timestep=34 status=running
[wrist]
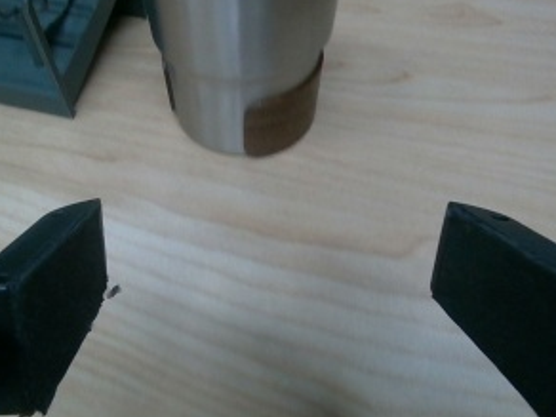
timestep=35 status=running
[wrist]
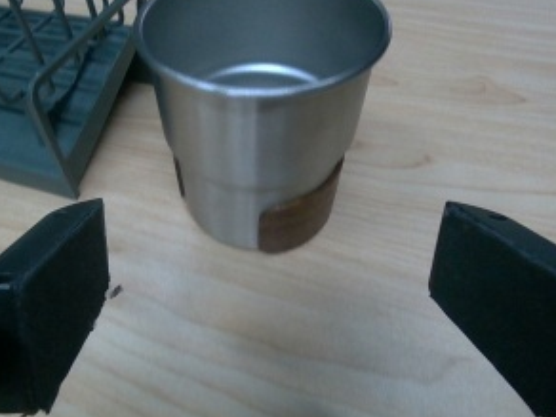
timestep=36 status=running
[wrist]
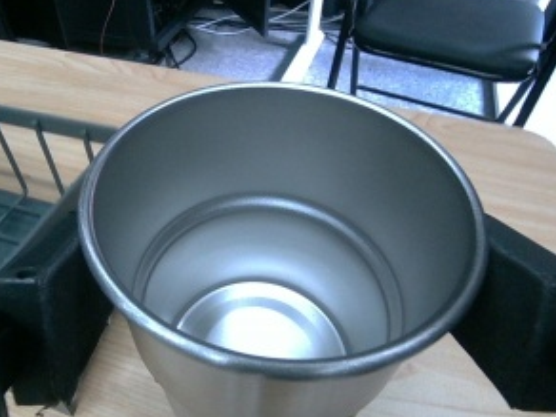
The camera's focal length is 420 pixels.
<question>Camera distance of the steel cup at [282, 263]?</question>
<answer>14.4 cm</answer>
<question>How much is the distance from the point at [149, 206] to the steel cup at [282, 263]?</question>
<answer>5.8 cm</answer>
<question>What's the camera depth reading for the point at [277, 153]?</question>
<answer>12.2 cm</answer>
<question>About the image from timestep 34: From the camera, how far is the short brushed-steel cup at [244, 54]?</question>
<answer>13.8 cm</answer>
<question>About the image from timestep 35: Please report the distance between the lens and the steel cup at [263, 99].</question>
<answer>10.8 cm</answer>
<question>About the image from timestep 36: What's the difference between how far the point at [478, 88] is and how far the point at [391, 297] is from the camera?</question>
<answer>153.4 cm</answer>
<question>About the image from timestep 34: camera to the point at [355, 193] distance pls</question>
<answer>17.5 cm</answer>
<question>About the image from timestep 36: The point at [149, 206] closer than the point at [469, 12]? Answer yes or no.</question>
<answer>yes</answer>
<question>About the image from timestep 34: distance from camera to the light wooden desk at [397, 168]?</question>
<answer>18.4 cm</answer>
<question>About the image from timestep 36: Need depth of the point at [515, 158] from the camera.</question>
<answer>35.0 cm</answer>
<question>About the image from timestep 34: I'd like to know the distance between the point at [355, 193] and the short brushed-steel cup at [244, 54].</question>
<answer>7.2 cm</answer>
